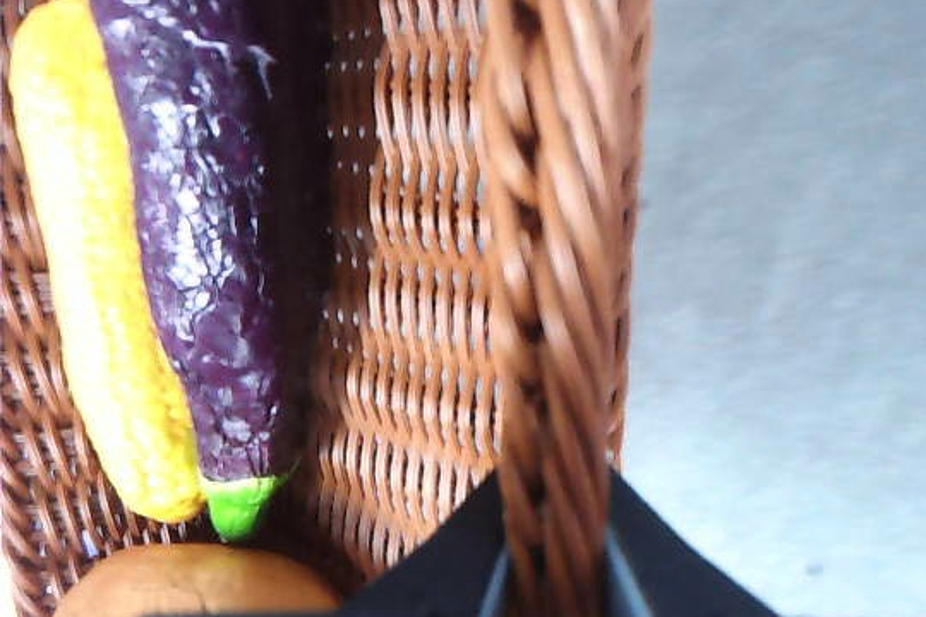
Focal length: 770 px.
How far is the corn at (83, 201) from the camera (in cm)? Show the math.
True span: about 12.6 cm
Opposite edges: (39, 7), (156, 519)
Apparent span = sqrt((156 - 39)^2 + (519 - 7)^2) = 525 px
Distance = focal length * true span / apparent span = 770 * 12.6 / 525 = 18.5 cm
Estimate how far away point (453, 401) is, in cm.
17.4
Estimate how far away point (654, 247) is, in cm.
32.7
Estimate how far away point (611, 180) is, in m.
0.088
